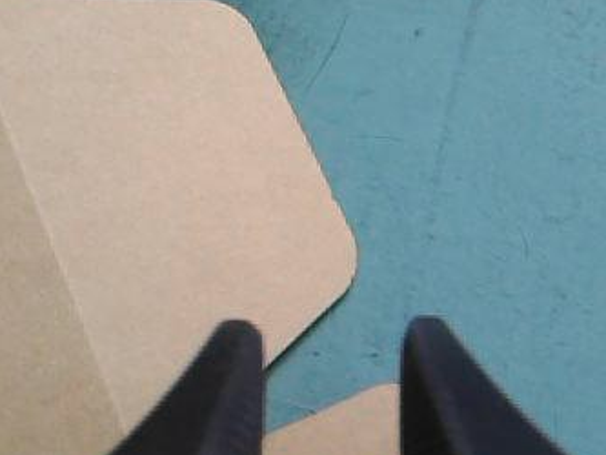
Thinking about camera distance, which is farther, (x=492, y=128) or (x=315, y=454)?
(x=492, y=128)

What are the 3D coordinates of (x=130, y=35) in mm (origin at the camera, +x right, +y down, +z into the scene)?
(-65, -73, 336)

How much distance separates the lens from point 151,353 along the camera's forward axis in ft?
1.02

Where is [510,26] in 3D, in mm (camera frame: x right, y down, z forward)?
(89, -86, 379)

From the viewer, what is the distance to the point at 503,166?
351mm

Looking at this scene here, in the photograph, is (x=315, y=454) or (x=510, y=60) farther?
(x=510, y=60)

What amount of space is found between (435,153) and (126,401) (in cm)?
14.8

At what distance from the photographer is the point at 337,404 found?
0.30 metres

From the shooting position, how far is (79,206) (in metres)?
0.32

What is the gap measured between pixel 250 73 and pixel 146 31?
0.04 m

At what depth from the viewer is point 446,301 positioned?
12.88 inches

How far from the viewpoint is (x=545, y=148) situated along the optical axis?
1.165 feet

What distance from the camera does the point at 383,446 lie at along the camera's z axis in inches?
11.80

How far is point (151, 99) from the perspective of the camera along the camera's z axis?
334 mm

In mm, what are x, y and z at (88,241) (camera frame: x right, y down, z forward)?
(-75, 5, 319)

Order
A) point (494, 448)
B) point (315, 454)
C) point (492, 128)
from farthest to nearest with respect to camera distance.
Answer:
point (492, 128) > point (315, 454) > point (494, 448)

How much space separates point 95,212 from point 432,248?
123 millimetres

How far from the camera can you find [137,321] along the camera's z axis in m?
0.31

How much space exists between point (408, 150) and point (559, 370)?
0.10 metres

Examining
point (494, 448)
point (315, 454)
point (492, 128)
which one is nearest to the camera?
point (494, 448)

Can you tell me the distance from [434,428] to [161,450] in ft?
0.09

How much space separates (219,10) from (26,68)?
77 mm
